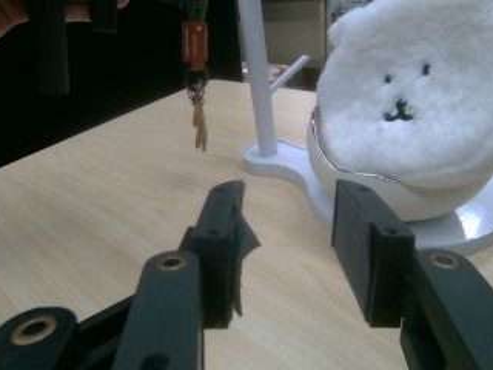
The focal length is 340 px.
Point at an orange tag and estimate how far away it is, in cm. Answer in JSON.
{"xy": [194, 28], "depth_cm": 28.4}
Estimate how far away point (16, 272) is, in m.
0.276
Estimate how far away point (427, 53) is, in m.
0.200
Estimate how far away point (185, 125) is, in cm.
49.4
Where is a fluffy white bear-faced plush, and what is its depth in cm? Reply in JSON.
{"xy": [436, 77], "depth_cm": 19.4}
